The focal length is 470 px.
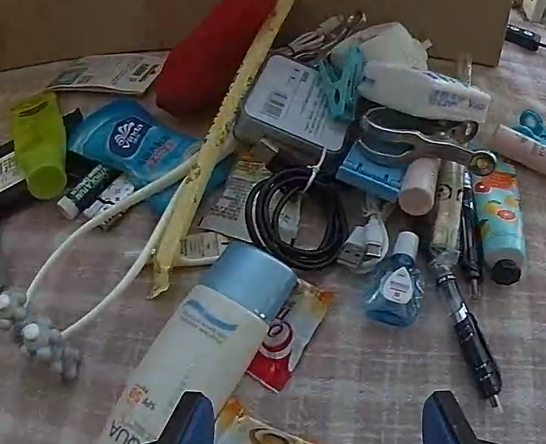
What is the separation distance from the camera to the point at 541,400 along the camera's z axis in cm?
20.2

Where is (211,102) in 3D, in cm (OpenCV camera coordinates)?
(-4.3, -8.4, 32.1)

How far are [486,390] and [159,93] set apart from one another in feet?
0.913

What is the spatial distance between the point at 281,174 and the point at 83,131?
0.498 ft

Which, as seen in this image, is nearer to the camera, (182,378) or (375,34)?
(182,378)

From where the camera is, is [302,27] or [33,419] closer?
[33,419]

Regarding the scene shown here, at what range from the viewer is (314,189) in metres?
0.268

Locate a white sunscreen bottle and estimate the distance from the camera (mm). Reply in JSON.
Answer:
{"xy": [191, 348], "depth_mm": 202}

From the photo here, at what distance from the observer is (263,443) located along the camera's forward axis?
0.195 metres

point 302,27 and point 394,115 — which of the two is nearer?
point 394,115

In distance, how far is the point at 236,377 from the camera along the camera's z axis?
0.203 meters

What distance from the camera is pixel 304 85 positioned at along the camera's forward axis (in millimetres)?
297

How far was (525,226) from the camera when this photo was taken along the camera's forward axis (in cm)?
26.5

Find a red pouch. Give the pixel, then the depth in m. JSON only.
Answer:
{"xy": [218, 46], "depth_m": 0.298}

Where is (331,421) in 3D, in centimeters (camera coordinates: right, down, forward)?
(2.7, 9.4, 20.7)

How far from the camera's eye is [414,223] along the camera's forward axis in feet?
0.870

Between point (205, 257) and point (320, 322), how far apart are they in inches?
2.95

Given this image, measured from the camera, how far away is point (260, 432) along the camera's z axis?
19.6cm

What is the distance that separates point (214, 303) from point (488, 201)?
0.560 ft

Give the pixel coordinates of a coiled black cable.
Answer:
(294,218)

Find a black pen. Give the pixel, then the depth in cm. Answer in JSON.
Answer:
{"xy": [470, 329], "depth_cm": 21.9}
